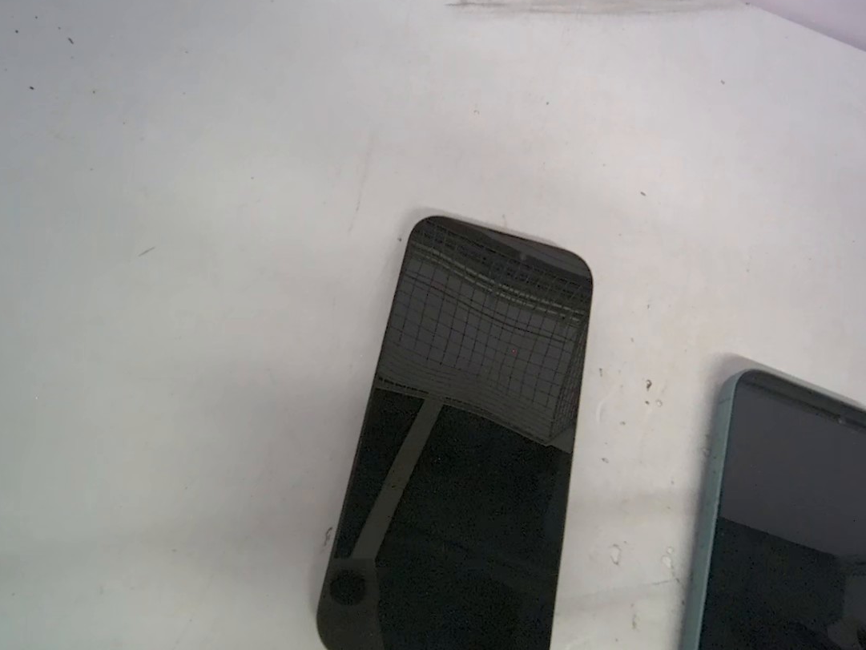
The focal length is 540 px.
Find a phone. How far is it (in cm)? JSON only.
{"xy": [449, 534], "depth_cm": 17.6}
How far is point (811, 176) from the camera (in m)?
0.251
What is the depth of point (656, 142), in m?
0.245
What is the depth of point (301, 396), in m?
0.188
